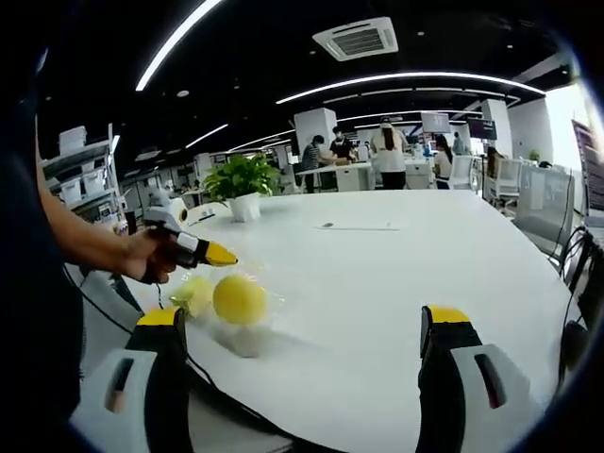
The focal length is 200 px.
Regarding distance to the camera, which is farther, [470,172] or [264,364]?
[470,172]

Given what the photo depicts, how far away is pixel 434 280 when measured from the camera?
306 millimetres

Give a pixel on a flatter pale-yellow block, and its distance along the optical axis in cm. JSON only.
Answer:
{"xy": [192, 295], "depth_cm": 33.1}

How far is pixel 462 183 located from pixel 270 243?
2520 millimetres

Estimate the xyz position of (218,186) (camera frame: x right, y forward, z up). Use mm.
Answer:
(-402, 870, 174)

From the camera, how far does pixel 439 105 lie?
4243 mm

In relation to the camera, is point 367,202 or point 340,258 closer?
point 340,258

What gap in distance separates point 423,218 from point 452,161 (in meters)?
1.981

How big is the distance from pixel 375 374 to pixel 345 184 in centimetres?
327.3

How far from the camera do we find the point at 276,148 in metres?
5.603

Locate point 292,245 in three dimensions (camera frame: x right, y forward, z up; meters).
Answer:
(-0.034, 0.592, -0.068)

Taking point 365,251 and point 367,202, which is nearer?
point 365,251

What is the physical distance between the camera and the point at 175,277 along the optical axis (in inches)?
19.24

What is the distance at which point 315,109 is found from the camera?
4860 millimetres

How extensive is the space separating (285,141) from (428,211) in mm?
5578

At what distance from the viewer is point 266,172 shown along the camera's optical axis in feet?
3.030

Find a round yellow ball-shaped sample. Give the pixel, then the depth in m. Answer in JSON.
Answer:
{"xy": [239, 299], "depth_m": 0.259}

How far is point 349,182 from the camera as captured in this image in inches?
127.29

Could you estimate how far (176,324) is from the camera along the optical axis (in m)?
0.079
